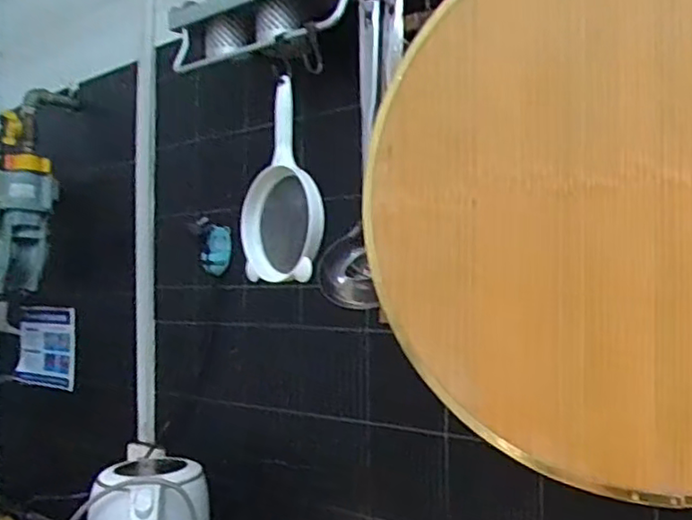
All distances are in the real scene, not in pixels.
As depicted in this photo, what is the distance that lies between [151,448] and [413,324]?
2.224 feet

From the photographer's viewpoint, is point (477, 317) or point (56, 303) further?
point (56, 303)

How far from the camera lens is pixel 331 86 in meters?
0.694

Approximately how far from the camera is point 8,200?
46.48 inches

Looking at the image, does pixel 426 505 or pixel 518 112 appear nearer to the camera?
pixel 518 112

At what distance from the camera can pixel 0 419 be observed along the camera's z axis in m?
1.344

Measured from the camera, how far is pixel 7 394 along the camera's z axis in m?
1.398

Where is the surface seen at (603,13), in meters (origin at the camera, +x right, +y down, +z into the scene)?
(0.201, -0.192, 0.525)

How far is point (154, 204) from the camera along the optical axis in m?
1.122

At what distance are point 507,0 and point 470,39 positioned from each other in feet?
0.140

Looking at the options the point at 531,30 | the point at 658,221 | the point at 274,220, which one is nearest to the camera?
the point at 658,221

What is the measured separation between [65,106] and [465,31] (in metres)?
0.949

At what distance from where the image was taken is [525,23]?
21.76 inches

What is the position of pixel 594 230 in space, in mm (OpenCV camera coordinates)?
(192, -22, 520)

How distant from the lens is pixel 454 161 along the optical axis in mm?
573

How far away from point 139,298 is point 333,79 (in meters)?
0.583

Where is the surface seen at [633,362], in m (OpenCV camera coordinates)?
(0.217, 0.077, 0.508)

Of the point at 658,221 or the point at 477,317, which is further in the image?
the point at 477,317

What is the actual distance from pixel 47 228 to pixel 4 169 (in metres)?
0.128

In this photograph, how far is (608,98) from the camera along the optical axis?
0.519m

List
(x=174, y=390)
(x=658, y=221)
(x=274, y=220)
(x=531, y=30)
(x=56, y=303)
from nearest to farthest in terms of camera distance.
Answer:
(x=658, y=221), (x=531, y=30), (x=274, y=220), (x=174, y=390), (x=56, y=303)

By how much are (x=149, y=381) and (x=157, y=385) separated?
0.015 metres

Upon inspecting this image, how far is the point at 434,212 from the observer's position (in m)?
0.580
